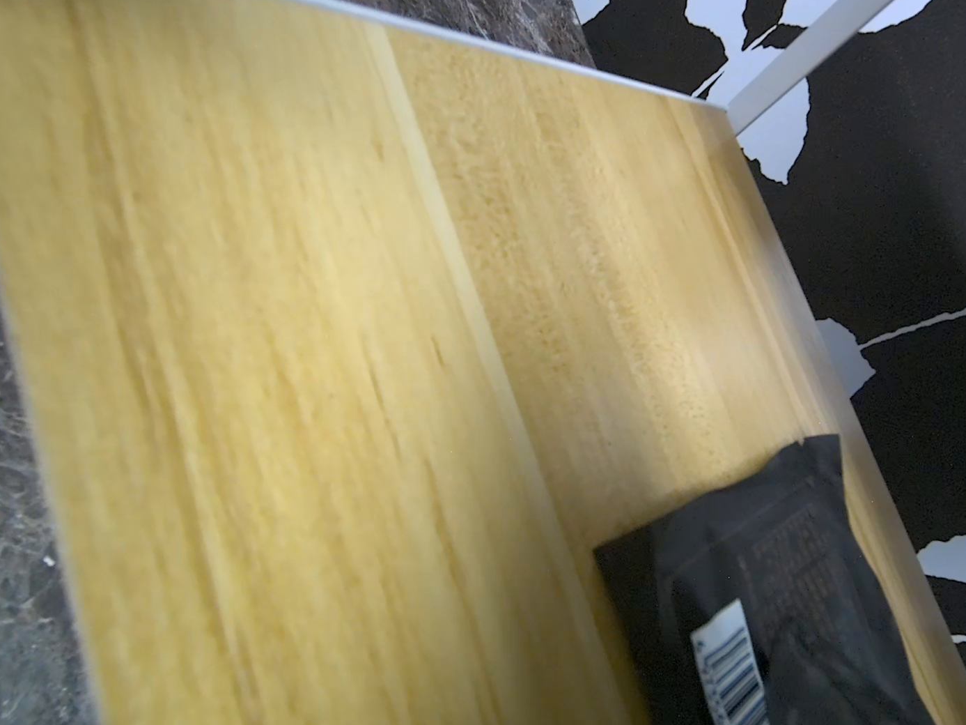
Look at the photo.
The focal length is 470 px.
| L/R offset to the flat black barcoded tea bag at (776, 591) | right 5.1 cm |
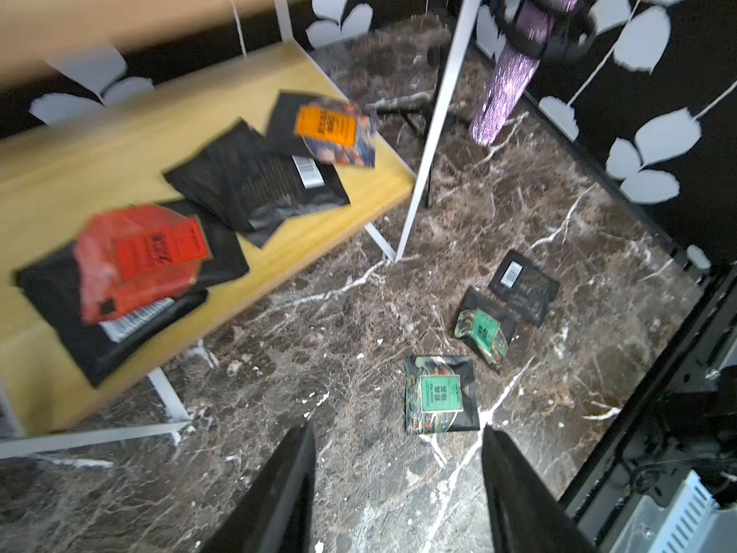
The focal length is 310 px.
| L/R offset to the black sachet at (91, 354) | left 18.8 cm |
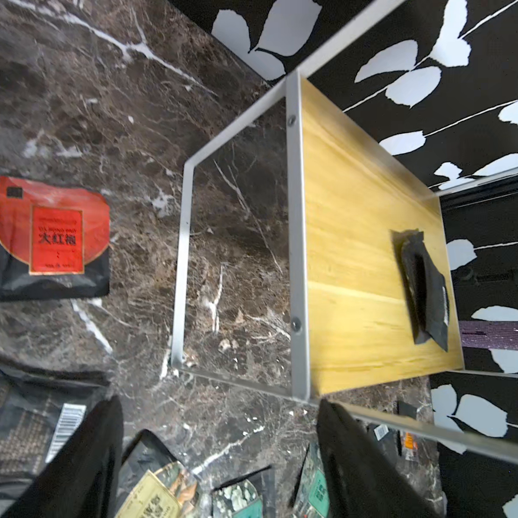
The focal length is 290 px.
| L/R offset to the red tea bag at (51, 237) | left 14.2 cm |
